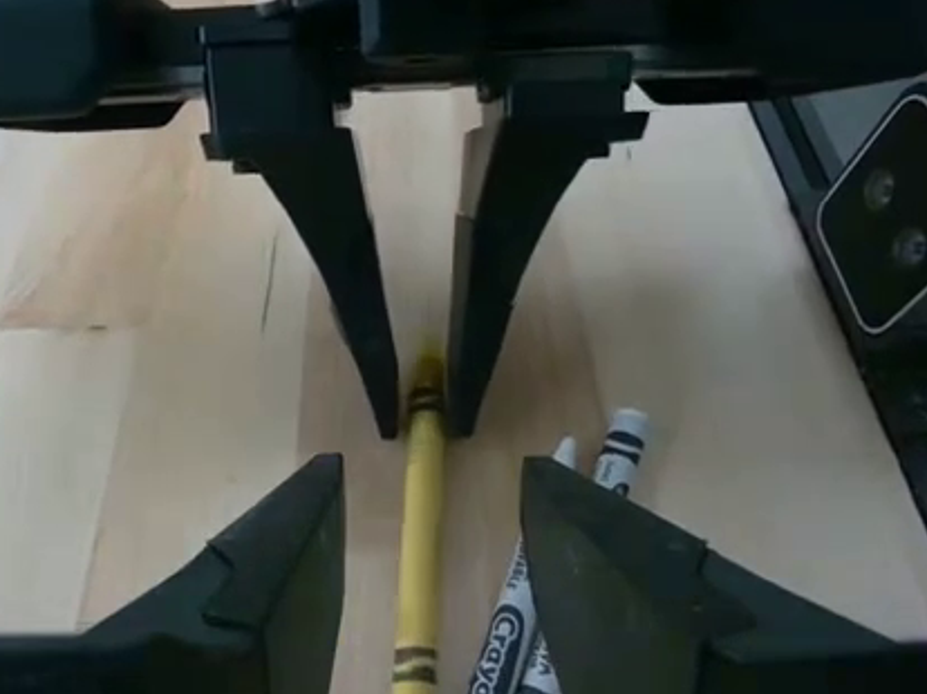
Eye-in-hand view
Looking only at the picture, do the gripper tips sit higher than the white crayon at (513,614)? yes
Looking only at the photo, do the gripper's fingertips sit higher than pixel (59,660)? yes
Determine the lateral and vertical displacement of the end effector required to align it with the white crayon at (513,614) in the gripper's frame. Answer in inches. 0.7 to the right / 1.7 down
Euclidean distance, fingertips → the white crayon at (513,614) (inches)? 2.0
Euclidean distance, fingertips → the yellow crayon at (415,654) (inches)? 2.0
